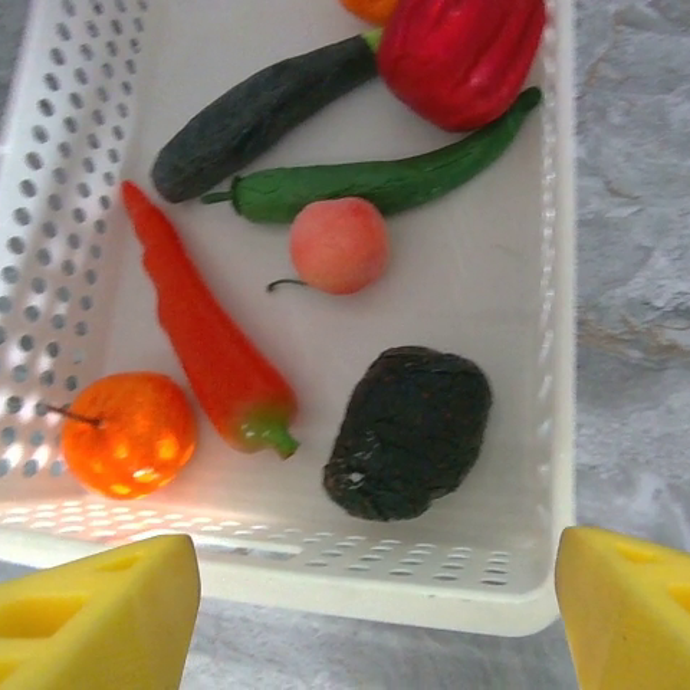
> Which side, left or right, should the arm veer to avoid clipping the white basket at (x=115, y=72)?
Right
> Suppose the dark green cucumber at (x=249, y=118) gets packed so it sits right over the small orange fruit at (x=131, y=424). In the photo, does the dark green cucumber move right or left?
Left
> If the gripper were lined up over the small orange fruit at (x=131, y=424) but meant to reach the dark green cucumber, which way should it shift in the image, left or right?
Right
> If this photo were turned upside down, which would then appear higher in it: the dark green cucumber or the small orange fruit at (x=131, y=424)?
The small orange fruit
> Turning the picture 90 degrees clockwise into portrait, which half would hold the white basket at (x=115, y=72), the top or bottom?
Top
